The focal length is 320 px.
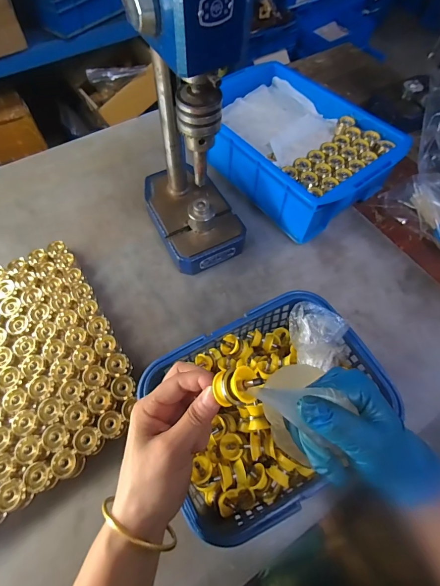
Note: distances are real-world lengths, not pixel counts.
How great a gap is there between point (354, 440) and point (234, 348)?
185mm

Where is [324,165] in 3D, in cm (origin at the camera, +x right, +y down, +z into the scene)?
(17.0, -21.0, 51.6)

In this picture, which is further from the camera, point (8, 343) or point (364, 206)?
point (364, 206)

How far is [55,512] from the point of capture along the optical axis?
39.4cm

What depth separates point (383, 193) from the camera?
61.1cm

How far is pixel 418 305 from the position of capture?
0.522m

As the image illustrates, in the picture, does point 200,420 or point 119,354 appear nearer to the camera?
point 200,420

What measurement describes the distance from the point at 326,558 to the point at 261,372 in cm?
21.6

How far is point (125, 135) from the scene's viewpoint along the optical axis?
65.6cm

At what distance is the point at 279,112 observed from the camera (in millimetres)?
612

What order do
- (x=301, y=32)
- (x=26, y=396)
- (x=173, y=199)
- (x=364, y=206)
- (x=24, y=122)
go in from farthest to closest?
(x=301, y=32) → (x=24, y=122) → (x=364, y=206) → (x=173, y=199) → (x=26, y=396)

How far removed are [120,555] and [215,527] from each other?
3.91 inches

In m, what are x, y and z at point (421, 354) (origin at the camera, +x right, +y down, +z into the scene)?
(0.292, 0.087, 0.487)

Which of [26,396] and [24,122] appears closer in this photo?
[26,396]

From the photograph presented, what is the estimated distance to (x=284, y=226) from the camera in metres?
0.556

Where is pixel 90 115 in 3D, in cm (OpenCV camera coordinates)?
(-55.5, -76.4, 129.2)

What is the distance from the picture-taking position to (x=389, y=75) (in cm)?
80.9

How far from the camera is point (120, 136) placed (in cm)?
65.4

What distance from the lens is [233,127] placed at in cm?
59.1

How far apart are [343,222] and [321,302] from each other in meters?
0.252

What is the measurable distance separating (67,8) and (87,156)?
0.587 m

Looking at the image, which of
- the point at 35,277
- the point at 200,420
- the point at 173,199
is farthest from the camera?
the point at 173,199

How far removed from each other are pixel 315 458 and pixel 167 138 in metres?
0.418
